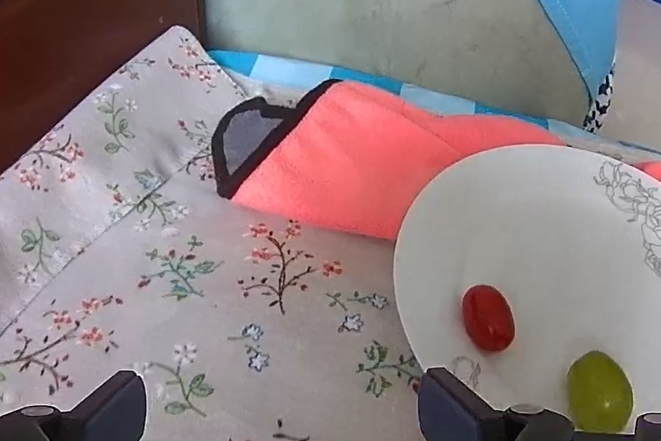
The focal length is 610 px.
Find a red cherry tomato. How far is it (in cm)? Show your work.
Pixel: (488, 318)
Endpoints: (479, 285), (496, 352)
Span in pixels = √((496 - 479)² + (352 - 285)²) = 69 px
True span ≈ 3.0 cm
Depth = focal length × true span / span in pixels = 610 × 3.0 / 69 = 26.5 cm
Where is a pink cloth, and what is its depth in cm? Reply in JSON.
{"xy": [365, 169], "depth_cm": 31.7}
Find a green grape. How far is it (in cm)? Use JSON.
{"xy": [600, 391], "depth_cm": 21.8}
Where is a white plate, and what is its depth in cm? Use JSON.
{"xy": [570, 226], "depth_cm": 30.3}
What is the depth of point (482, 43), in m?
0.400
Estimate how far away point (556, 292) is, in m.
0.275
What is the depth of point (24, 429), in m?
0.091
